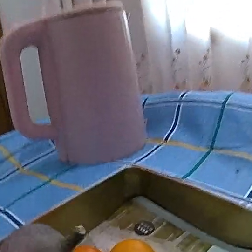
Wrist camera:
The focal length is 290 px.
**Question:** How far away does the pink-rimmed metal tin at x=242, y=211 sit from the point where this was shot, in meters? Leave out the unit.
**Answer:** 0.185

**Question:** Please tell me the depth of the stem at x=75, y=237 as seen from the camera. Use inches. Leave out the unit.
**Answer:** 6.1

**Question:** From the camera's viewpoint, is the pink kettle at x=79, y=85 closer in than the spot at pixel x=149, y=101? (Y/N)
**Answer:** Y.

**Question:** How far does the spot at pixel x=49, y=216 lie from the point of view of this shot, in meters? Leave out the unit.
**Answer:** 0.213

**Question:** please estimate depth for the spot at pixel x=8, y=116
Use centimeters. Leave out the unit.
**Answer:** 104.0

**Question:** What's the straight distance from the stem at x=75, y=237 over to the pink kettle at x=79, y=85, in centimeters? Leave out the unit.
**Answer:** 24.4

